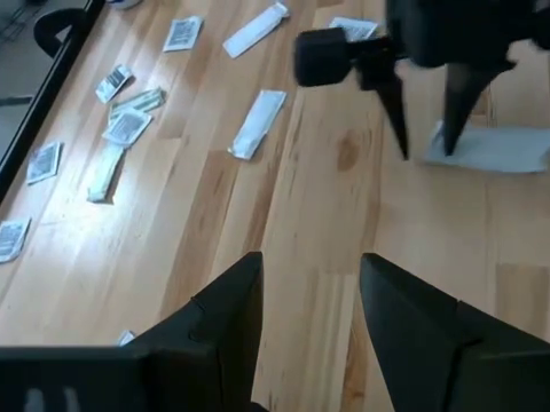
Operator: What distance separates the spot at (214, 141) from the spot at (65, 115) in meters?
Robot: approximately 0.286 m
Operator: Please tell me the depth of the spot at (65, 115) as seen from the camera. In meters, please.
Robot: approximately 0.548 m
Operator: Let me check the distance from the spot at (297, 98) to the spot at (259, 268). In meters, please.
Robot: approximately 0.322 m
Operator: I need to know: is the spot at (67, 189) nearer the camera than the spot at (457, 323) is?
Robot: no
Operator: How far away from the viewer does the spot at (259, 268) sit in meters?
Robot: approximately 0.094 m
